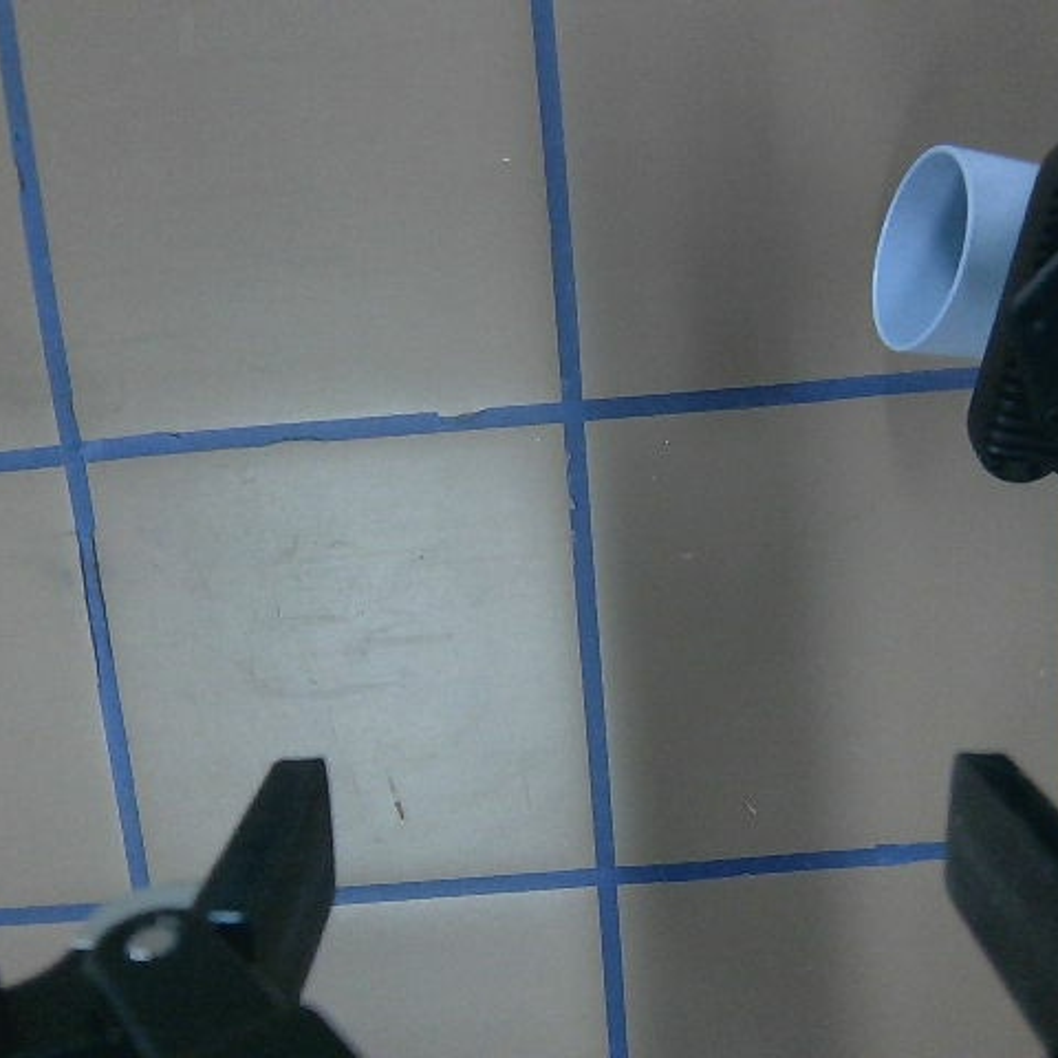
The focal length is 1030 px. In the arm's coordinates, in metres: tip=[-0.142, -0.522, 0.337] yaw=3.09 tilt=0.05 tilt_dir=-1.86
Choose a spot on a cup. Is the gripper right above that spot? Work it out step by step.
Cup: at (975, 236)
Going straight down, the gripper lands at: (596, 498)
Error right in the picture ≈ 0.134 m
Error up in the picture ≈ 0.106 m
Picture right, in the arm's axes = (cos(yaw), sin(yaw)) = (cos(3.09), sin(3.09)) = (-0.999, 0.052)
Picture up, in the arm's axes = (-sin(yaw), cos(yaw)) = (-0.052, -0.999)
Move = error right · picture right + error up · picture up = 0.134 · (-0.999, 0.052) + 0.106 · (-0.052, -0.999) = (-0.139, -0.099) m
New position = tip + move = (-0.142, -0.522) + (-0.139, -0.099) = (-0.281, -0.621) m
Distance to move = √((-0.139)² + (-0.099)²) = 0.171 m
Lined up (within 0.02 m)? 0.171 ≥ 0.02, so no
